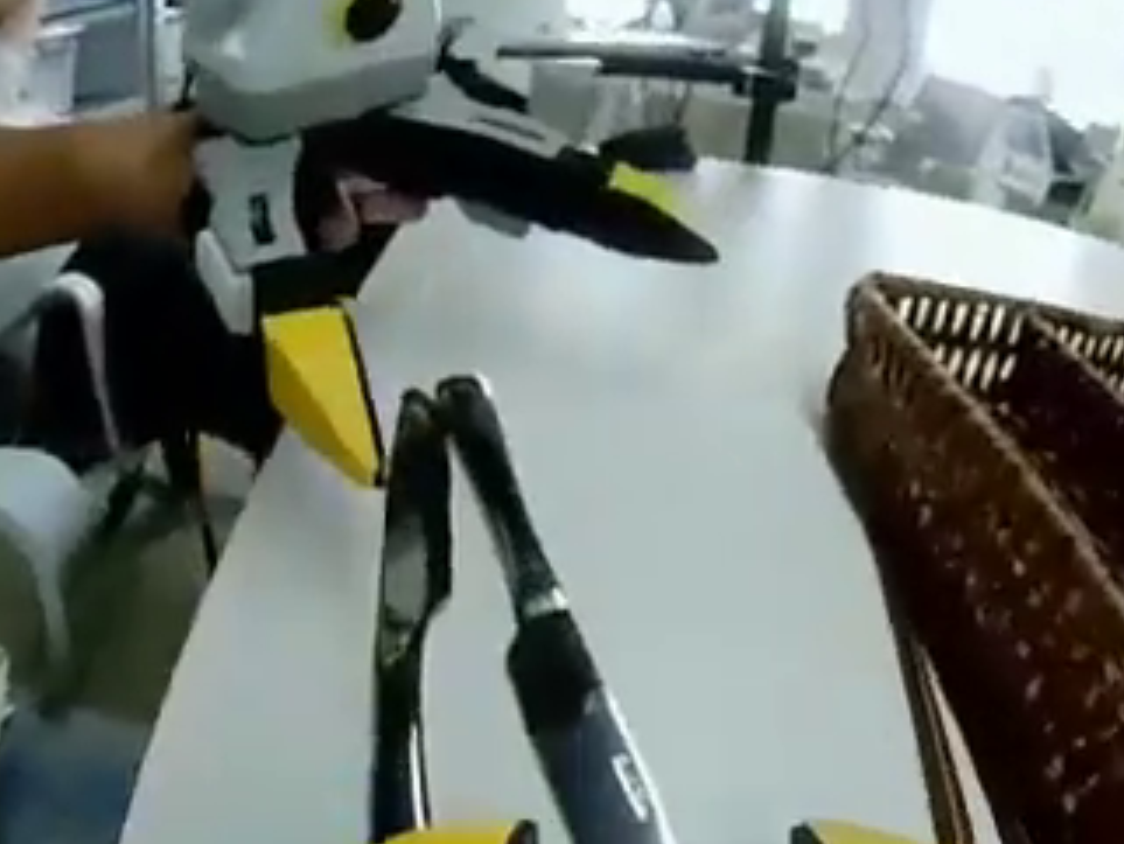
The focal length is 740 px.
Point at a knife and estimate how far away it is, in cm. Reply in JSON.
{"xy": [590, 758], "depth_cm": 14.4}
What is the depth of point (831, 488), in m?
0.233
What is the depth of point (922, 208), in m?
0.638
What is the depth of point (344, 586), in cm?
17.2
